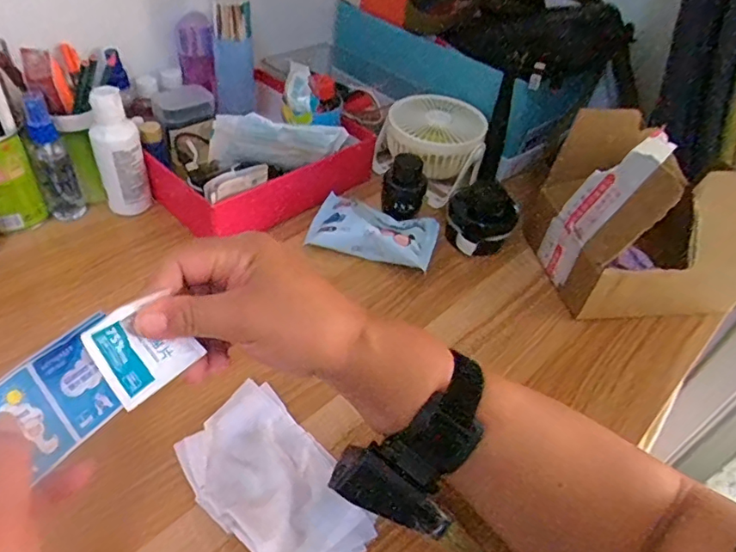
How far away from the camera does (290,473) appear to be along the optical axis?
1.161ft

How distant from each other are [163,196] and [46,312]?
0.163 m

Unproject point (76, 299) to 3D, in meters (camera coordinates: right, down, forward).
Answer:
(-0.260, 0.021, 0.462)

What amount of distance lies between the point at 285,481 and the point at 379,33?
578mm

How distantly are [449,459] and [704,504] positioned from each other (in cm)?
15.1

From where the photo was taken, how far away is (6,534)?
0.712ft

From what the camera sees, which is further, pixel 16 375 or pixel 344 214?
pixel 344 214

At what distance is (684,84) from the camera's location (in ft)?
1.847

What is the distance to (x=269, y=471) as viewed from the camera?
0.359 metres

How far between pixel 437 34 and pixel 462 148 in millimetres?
158

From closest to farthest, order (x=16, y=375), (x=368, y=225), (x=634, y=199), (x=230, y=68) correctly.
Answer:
(x=16, y=375) < (x=634, y=199) < (x=368, y=225) < (x=230, y=68)

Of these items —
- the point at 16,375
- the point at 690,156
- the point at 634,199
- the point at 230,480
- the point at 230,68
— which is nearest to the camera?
the point at 16,375

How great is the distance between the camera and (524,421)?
314 millimetres

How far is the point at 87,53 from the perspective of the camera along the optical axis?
534mm

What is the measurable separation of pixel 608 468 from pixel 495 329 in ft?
0.604

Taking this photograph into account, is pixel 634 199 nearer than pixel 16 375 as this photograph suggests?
No

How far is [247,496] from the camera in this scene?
341 mm

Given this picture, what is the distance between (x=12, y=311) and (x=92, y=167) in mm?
162

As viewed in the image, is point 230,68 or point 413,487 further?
point 230,68

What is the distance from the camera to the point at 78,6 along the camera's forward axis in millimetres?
513

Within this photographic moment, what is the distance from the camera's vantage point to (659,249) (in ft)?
1.699

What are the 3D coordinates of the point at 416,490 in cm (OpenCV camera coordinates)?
(2.8, 12.5, 31.4)

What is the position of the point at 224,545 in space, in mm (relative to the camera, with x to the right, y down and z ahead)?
(-89, 167, 327)
